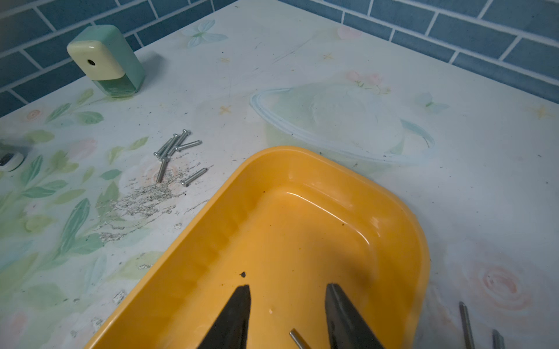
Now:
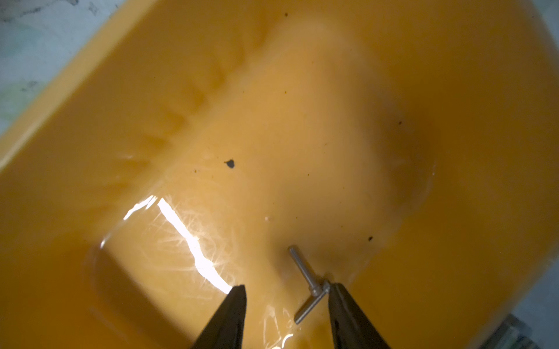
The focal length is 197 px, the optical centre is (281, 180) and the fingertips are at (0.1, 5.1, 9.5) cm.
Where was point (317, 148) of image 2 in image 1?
[295, 252]
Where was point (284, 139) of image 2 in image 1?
[273, 251]
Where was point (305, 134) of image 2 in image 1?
[285, 245]
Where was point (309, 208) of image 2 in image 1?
[299, 295]
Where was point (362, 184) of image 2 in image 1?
[332, 269]
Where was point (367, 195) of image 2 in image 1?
[338, 277]
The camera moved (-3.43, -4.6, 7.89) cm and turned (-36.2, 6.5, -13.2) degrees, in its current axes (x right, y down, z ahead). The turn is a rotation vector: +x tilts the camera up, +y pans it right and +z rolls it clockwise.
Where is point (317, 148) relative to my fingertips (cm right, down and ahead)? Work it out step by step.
In image 1: (295, 252)
Lens distortion: small
With the camera's turn undone = (295, 252) rotated by (36.2, -6.5, 13.2) degrees = (270, 123)
Parallax in x = 270 - 317 = -47 px
Pixels from centre = 270 - 281 = -11 px
Depth = (focal length · move right - pixels from centre · move ahead) / parallax = (197 · (-3.43) - (-11) · 7.89) / (-47) = (-675.71 - (-86.79)) / (-47) = -588.92 / (-47) = 12.5 cm
Right of the camera ≈ 2.2 cm
Down from the camera ≈ -1.9 cm
Offset = (right, down, depth) - fingertips = (2.2, -1.9, 12.5) - (0.1, 5.1, 9.5) = (2.1, -7.0, 3.0) cm
Would closing now pinch that exact spot? no
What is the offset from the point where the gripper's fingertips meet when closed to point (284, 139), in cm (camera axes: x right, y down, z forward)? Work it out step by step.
In image 1: (273, 251)
Lens distortion: small
With the camera's turn undone = (273, 251) rotated by (36.2, -6.5, 13.2) degrees = (249, 117)
Parallax in x = 249 - 284 = -35 px
Pixels from centre = 249 - 281 = -32 px
Depth = (focal length · move right - pixels from centre · move ahead) / parallax = (197 · (-3.43) - (-32) · 7.89) / (-35) = (-675.71 - (-252.48)) / (-35) = -423.23 / (-35) = 12.1 cm
Right of the camera = (x - centre x) · depth / focal length = (284 - 281) · 12.1 / 197 = 0.2 cm
Down from the camera = (y - centre y) · depth / focal length = (139 - 180) · 12.1 / 197 = -2.5 cm
Offset = (right, down, depth) - fingertips = (0.2, -2.5, 12.1) - (0.1, 5.1, 9.5) = (0.1, -7.6, 2.6) cm
Would closing now pinch that exact spot? no
